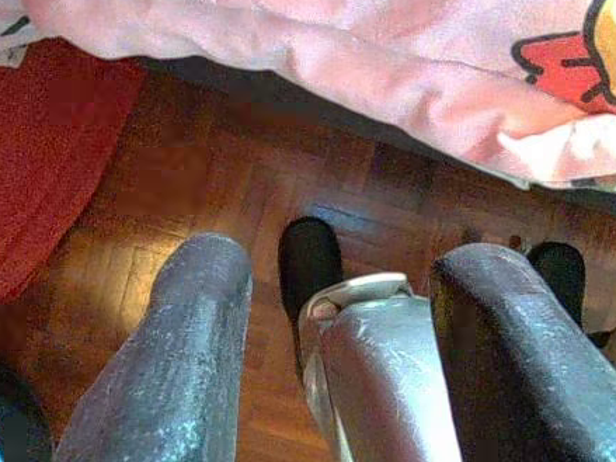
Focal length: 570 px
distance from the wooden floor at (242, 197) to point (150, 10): 16.5 inches.
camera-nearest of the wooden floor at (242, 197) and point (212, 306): Point (212, 306).
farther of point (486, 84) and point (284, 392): Point (284, 392).
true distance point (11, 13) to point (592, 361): 12.6 inches.
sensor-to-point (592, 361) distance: 2.5 inches.
